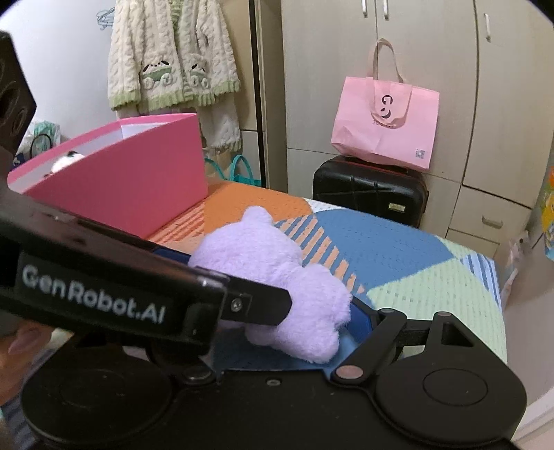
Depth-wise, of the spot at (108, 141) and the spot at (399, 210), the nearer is the spot at (108, 141).
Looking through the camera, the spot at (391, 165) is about 28.8 inches away.
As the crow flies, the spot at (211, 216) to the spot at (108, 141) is 10.0 inches.
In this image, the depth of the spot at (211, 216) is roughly 11.5 inches.
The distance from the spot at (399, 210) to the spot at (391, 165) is 6.2 inches.
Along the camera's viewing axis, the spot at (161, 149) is 9.5 inches out.
